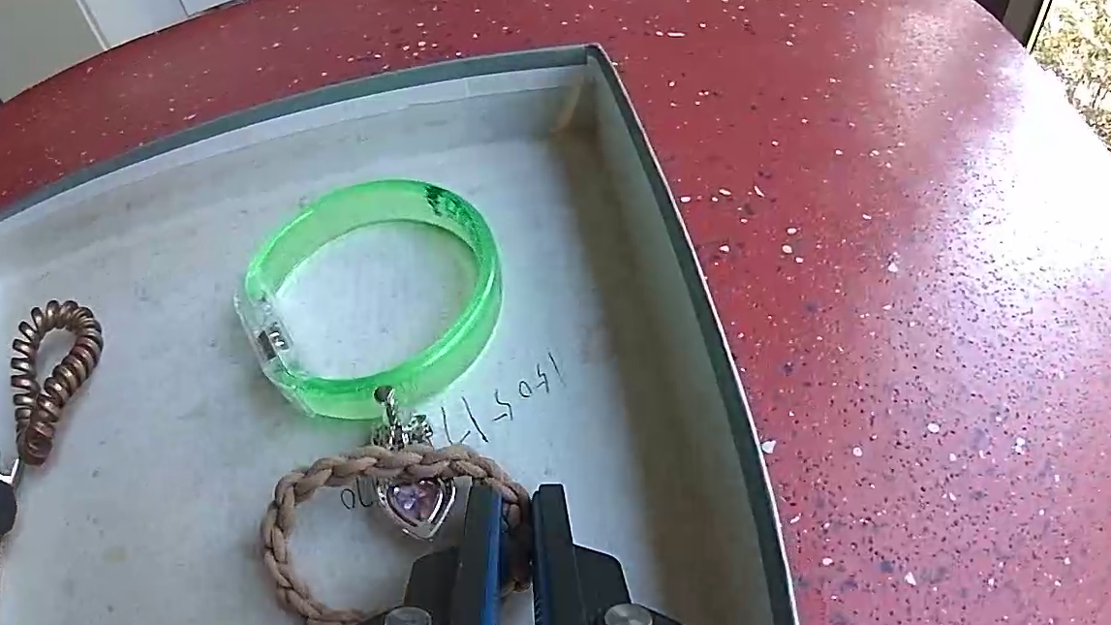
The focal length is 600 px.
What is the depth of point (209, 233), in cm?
19.0
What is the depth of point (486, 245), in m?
0.153
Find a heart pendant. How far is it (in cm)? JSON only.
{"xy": [416, 505], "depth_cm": 13.2}
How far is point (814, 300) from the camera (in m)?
0.157
